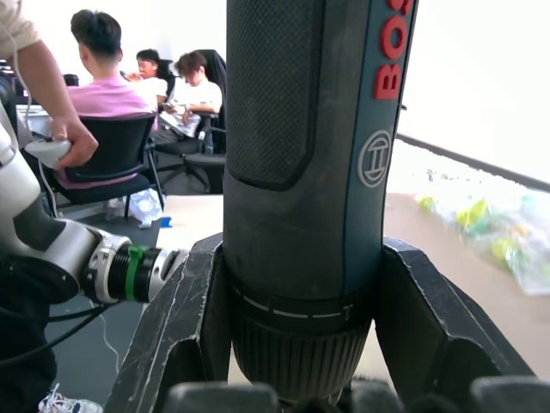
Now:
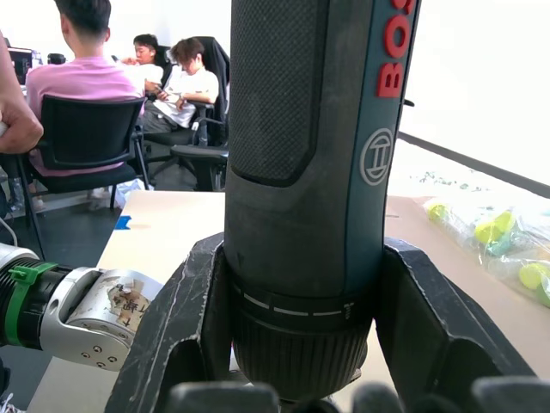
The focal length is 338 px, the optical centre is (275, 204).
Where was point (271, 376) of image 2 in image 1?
on the gripper
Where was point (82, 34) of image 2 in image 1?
[100, 58]
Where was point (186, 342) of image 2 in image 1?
on the gripper
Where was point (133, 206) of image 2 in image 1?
[171, 209]
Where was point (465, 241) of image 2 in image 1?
[449, 226]
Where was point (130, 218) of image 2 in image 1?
[171, 219]
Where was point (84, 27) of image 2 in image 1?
[101, 51]
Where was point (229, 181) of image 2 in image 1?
on the gripper
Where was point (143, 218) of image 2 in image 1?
[181, 218]
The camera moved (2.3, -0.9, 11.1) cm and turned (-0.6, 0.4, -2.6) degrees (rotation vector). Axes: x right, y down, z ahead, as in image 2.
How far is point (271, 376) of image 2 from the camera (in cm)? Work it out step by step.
Match in image 1: it moves with the camera, so can't triangulate
Depth ≈ 8.1 cm
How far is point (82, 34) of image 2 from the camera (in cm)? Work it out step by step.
Match in image 1: (100, 58)
Lens distortion: small
Corrected for the turn = (100, 58) rotated by (0.6, -0.4, 2.6) degrees = (103, 45)
Disparity in x = 103 - 82 = 21 px
Pixels from centre = 103 - 275 = -172 px
Depth = (focal length · move right - pixels from centre · move ahead) / disparity = (338 · 2.3 - (-172) · 11.1) / 21 = (777.4 - (-1909.2)) / 21 = 2686.6 / 21 = 127.9 cm
